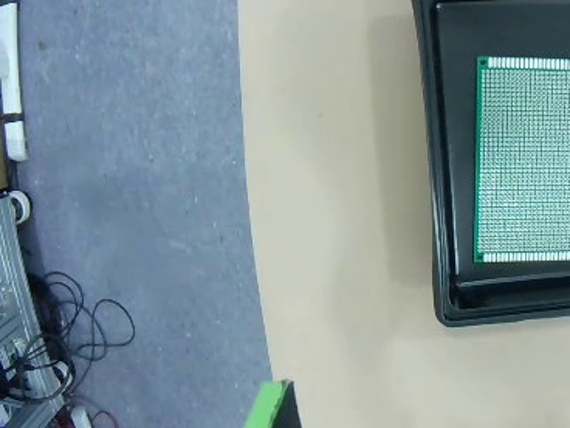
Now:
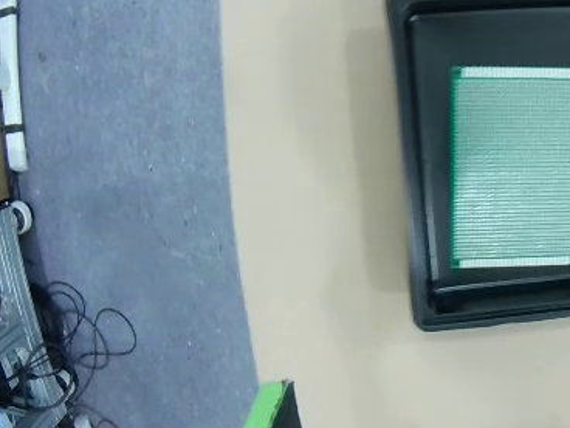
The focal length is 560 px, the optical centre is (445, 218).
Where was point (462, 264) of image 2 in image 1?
[486, 258]
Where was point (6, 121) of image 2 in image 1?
[6, 110]
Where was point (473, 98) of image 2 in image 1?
[498, 89]
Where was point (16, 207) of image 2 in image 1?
[14, 196]
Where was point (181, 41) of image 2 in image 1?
[184, 30]
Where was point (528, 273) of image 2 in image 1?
[550, 268]
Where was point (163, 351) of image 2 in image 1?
[162, 343]
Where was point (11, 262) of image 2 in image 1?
[9, 253]
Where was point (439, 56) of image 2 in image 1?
[464, 46]
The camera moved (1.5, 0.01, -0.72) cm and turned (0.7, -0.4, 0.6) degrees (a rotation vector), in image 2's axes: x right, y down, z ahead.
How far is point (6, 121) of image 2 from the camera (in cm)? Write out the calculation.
Same point in image 1: (6, 110)
Lens distortion: too large to triangulate
Depth by eye ≈ 106.0 cm
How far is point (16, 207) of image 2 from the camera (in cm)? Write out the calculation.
Same point in image 1: (14, 196)
Lens distortion: too large to triangulate
Depth by eye ≈ 110.1 cm
